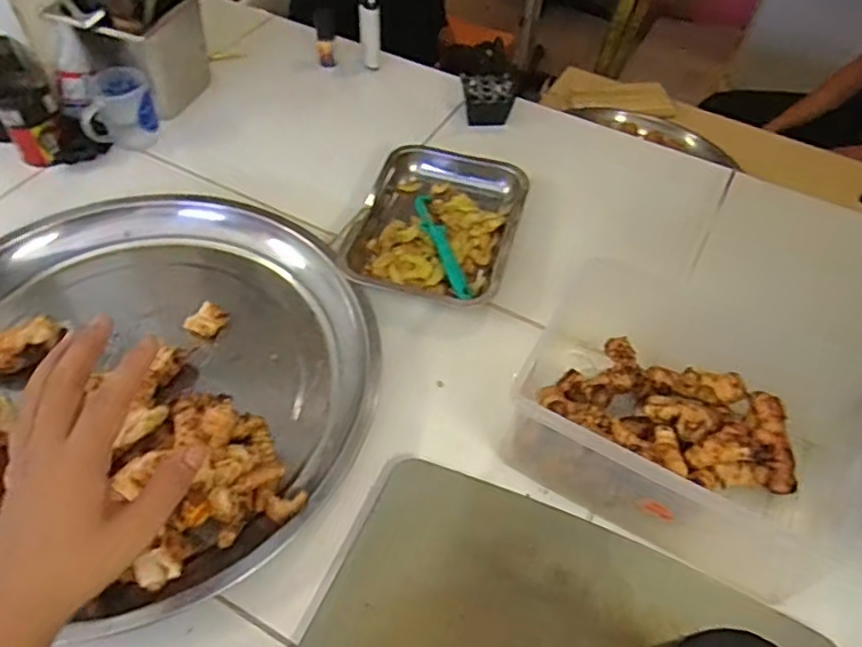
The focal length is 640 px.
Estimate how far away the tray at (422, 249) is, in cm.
79.1
